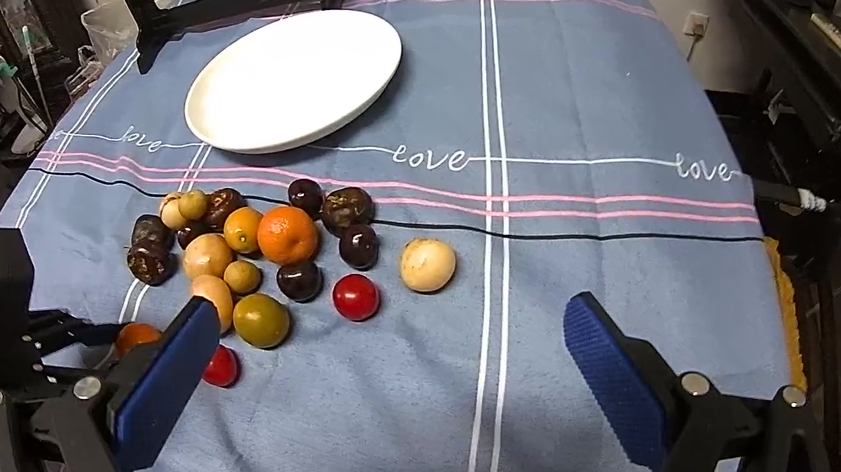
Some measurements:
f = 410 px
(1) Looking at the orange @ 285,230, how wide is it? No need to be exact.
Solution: roughly 0.05 metres
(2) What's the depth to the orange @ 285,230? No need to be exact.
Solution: roughly 0.29 metres
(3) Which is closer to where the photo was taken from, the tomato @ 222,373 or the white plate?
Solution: the tomato
